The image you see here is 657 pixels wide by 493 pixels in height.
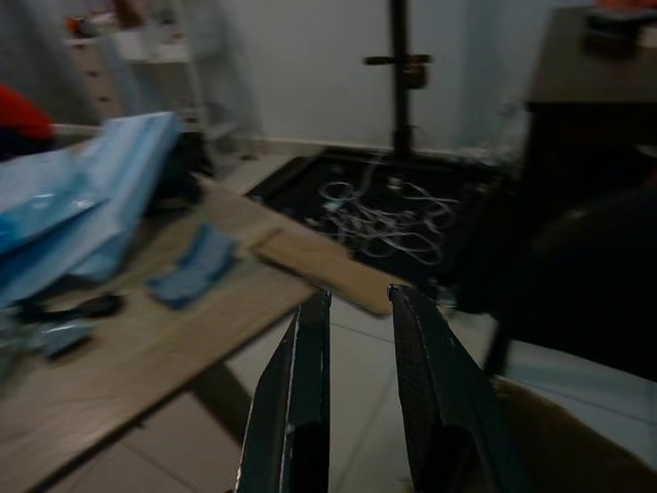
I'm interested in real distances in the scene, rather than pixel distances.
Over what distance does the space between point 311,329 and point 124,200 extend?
14.39 inches

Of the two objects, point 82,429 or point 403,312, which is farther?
point 82,429

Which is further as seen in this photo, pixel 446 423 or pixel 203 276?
pixel 203 276

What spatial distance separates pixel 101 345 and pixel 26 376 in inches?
2.01

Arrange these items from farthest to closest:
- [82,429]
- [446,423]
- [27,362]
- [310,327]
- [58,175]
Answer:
[58,175] > [27,362] > [82,429] > [310,327] > [446,423]

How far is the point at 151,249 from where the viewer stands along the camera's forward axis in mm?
422

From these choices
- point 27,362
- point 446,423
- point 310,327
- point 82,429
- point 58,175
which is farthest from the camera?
point 58,175

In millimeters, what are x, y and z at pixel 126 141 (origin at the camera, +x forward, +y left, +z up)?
(449, 212, 111)

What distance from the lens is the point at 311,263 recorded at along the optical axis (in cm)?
34.6

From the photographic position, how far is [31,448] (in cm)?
25.6

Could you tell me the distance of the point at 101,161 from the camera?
445 millimetres

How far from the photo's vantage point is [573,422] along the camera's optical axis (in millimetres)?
367

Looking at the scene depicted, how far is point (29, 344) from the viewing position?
319mm

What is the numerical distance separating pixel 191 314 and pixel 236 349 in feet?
0.186

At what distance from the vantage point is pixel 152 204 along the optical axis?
44.8 centimetres

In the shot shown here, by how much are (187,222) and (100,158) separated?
115 millimetres

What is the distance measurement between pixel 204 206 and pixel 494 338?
0.367 metres

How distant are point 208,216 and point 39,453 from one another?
0.861 feet

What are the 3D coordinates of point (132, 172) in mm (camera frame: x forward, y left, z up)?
(416, 190, 72)

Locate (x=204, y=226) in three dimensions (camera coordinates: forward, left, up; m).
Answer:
(0.382, 0.109, 0.017)

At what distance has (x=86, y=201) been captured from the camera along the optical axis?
39.8 centimetres

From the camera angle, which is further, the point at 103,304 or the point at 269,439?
the point at 103,304

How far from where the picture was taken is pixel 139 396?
0.895 ft
